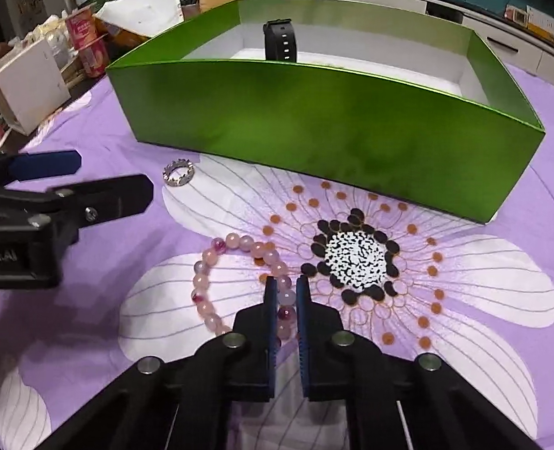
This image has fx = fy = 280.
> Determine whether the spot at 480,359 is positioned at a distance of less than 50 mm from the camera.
No.
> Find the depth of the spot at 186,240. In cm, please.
About 15.2 cm.
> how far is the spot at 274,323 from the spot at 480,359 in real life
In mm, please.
About 104 mm.
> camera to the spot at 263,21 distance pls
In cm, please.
About 27.1 cm.
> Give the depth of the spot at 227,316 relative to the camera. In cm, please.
About 12.6 cm.
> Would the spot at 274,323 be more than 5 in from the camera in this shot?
No.
